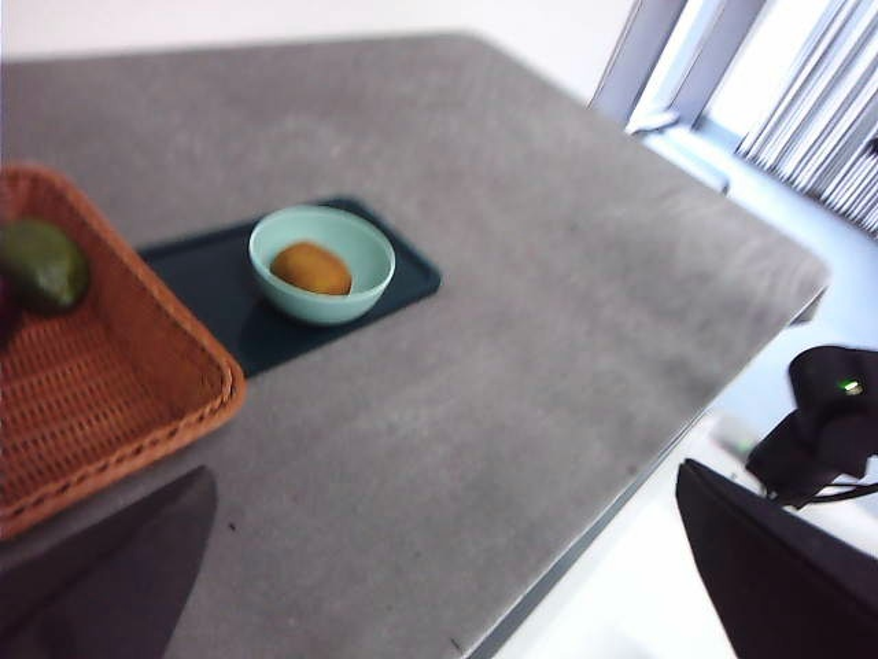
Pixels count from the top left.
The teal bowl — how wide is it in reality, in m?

0.120

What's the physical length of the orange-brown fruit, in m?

0.067

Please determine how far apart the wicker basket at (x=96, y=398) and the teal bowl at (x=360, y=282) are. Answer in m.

0.234

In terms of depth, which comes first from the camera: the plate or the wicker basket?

wicker basket

